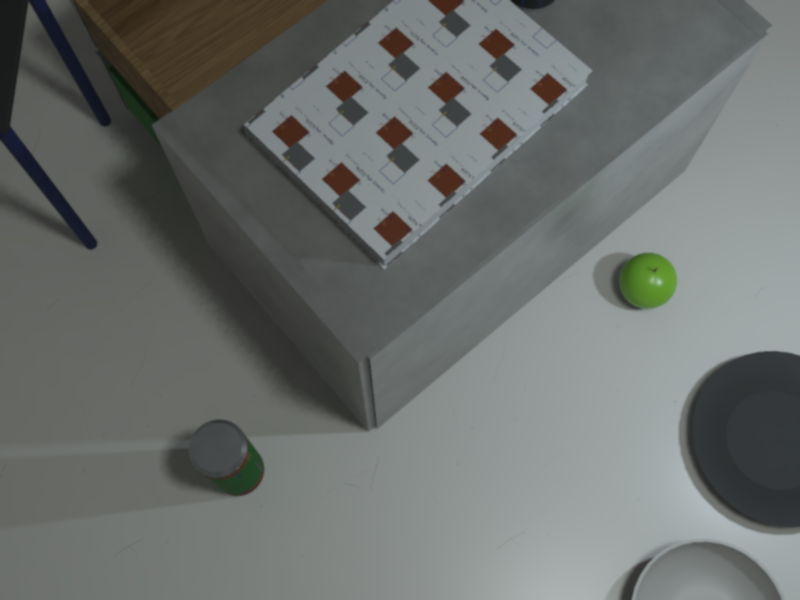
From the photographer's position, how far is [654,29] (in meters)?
0.890

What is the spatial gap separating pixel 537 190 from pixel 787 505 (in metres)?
0.443

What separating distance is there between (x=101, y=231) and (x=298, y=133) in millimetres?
390

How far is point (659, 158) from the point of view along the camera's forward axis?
3.229 feet

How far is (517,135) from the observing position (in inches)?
32.69

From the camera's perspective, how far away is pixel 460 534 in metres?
1.018

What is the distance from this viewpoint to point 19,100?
1.178 metres

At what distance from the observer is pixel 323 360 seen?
96.5 cm

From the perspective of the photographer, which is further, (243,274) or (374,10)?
(243,274)

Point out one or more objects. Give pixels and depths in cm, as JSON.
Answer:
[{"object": "can", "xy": [226, 457], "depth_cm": 90.9}]

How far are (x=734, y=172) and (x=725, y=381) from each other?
25.3 centimetres

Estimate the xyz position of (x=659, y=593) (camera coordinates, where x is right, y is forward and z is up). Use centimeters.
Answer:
(25.6, 99.3, -29.0)

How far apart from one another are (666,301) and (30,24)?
2.665ft

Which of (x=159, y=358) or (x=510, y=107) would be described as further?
(x=159, y=358)

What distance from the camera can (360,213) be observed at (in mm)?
808

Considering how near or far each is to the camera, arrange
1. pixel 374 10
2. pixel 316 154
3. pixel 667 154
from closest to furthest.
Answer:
pixel 316 154 < pixel 374 10 < pixel 667 154

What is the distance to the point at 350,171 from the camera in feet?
2.689

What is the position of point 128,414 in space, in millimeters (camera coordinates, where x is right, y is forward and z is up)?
(-285, 1058, -120)
